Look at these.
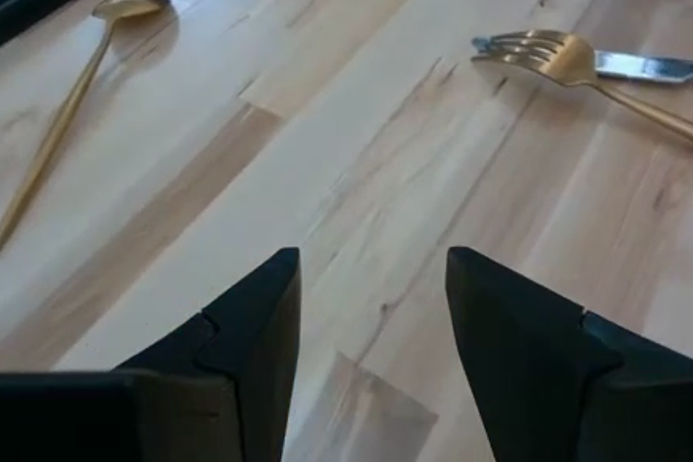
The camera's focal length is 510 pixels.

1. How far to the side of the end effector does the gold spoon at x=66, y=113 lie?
15.9 centimetres to the left
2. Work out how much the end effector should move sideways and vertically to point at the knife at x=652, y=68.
14.7 centimetres to the right / 2.3 centimetres up
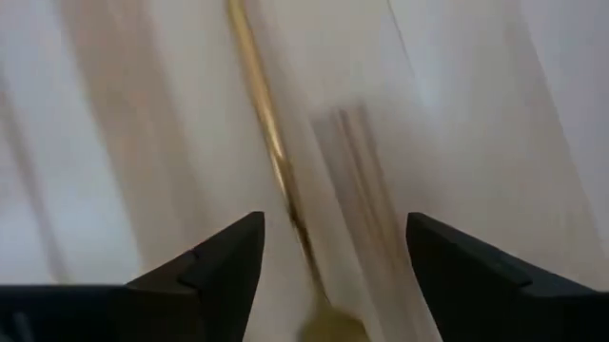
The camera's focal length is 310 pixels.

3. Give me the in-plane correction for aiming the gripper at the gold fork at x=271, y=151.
2.6 centimetres to the left / 1.9 centimetres up
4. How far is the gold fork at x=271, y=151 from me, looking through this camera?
12.5 centimetres
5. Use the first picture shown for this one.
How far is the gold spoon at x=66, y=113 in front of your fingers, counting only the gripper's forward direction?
18.9 centimetres
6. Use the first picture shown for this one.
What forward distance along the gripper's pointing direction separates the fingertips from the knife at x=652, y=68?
15.4 centimetres
